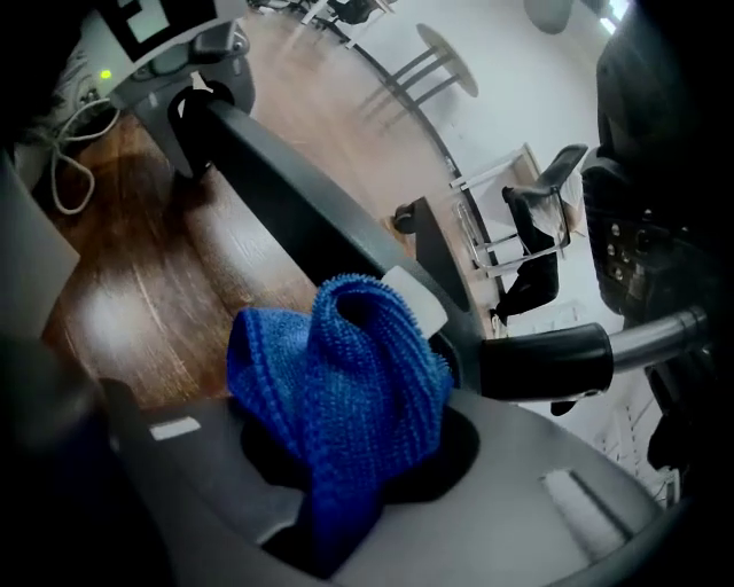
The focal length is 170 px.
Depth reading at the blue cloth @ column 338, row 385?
0.060 m
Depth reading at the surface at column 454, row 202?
1.183 m
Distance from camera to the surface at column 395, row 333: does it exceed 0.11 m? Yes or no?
No
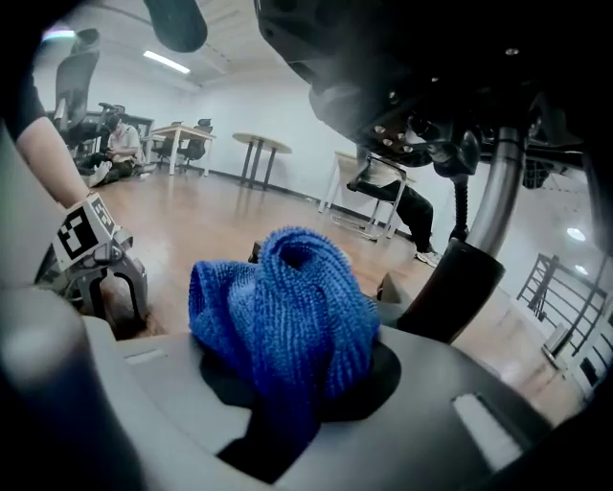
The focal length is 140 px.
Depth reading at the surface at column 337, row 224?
1.338 m
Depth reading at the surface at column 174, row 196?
0.798 m
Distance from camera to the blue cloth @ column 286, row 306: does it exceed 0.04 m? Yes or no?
Yes
